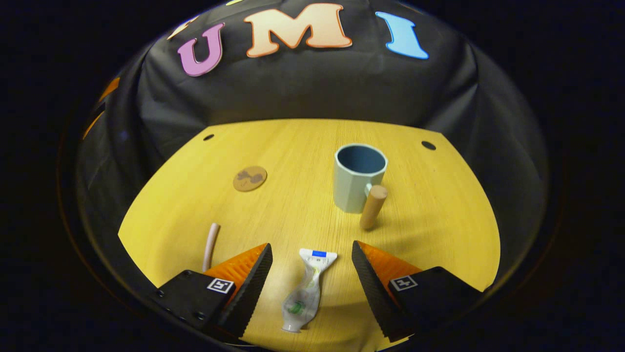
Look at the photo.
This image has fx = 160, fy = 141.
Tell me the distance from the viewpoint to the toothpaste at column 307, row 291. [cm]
Around 16.4 cm.
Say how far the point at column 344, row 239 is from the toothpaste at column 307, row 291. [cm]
My estimate is 11.2 cm.
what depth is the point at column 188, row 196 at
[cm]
Close to 32.2 cm.
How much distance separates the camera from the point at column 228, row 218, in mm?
Roughly 275 mm from the viewpoint.
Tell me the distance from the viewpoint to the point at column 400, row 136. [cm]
I'd estimate 46.9 cm.
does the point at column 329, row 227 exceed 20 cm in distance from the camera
yep
